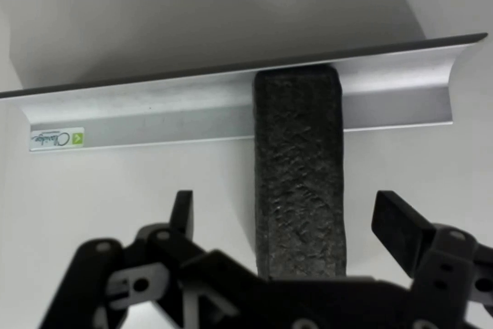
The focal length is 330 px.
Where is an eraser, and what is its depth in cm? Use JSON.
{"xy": [300, 169], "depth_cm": 19.0}
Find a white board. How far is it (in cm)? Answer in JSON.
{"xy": [121, 192], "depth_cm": 26.4}
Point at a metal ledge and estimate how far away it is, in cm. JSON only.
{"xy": [144, 114], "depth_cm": 25.8}
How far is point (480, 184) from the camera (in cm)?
20.3
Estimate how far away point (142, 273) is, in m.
0.113
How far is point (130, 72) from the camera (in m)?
0.273
